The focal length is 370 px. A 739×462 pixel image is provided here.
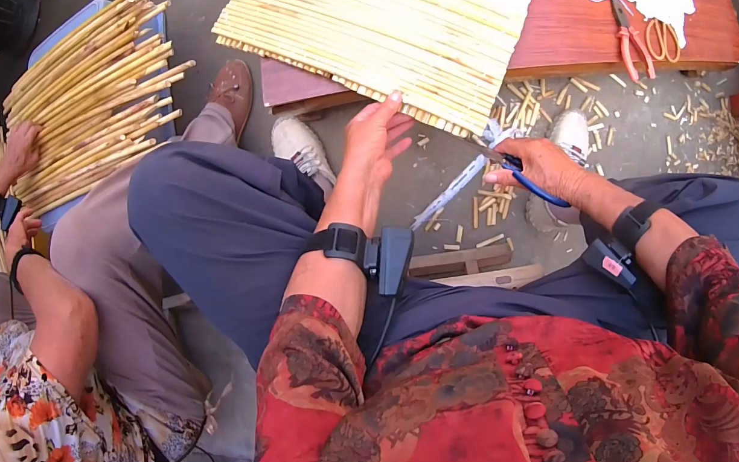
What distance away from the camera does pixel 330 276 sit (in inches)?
13.18

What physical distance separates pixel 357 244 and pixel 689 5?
0.67m

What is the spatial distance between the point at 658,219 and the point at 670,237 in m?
0.03

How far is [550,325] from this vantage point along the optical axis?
0.914 feet

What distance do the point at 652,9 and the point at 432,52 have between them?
40.8cm

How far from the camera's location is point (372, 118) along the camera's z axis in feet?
1.37

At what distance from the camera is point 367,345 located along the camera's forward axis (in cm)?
37.0

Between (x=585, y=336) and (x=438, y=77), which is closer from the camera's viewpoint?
(x=585, y=336)

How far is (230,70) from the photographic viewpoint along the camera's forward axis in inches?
26.04

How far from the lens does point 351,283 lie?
346 millimetres

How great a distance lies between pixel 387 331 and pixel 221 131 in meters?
0.47

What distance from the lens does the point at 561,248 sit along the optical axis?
669 mm

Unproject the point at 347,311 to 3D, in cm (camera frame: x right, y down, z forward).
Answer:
(-2.1, 7.2, 33.1)

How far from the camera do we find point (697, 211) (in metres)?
0.30

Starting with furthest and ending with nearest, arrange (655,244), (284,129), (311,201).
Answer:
(284,129) > (311,201) > (655,244)

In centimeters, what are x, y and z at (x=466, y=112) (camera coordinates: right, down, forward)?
(11.8, -14.5, 42.9)

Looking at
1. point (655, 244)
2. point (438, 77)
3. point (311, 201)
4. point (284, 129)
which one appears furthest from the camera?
point (284, 129)

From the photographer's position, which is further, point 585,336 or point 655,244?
point 655,244

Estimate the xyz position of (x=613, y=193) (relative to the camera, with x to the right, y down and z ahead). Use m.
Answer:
(0.269, -0.035, 0.347)

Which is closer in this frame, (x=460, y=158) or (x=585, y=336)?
(x=585, y=336)

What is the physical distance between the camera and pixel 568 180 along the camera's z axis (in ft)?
1.26

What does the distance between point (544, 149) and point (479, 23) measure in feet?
0.62

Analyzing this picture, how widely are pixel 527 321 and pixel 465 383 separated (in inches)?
3.66
